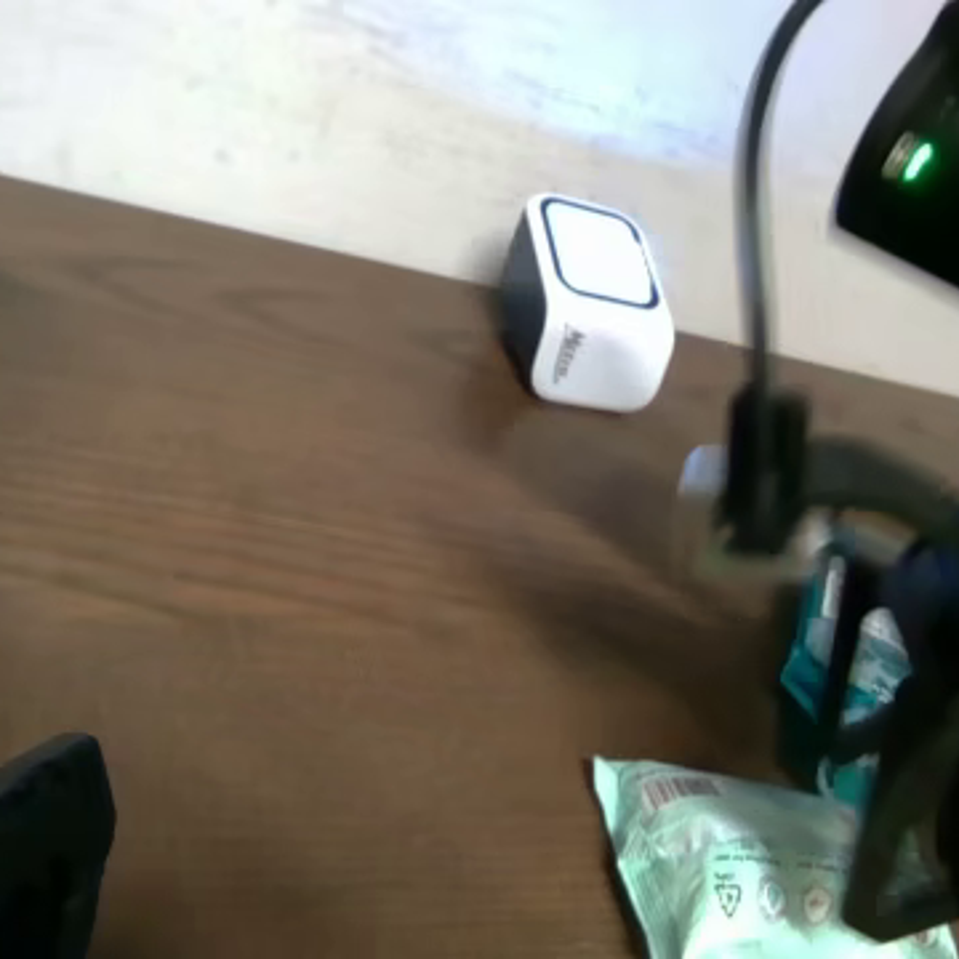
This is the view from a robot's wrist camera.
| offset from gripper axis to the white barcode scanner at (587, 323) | 3.7 cm to the right; 6.3 cm down |
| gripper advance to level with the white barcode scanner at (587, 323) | 40.8 cm |
